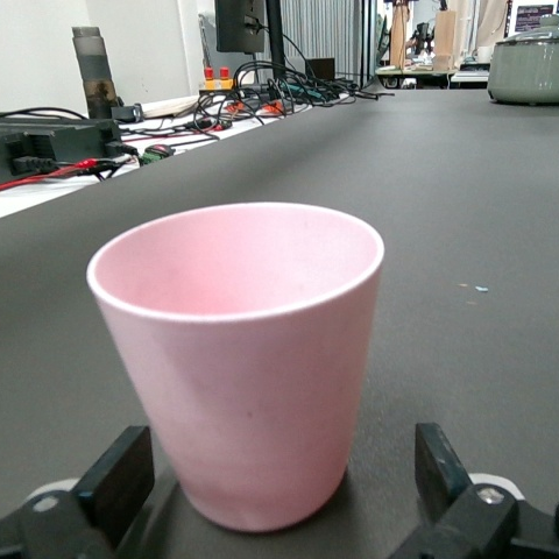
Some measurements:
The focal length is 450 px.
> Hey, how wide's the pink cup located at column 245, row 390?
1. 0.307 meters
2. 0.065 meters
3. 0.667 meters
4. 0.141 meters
2. 0.065 meters
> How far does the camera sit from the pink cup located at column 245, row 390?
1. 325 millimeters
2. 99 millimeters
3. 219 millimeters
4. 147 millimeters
2. 99 millimeters
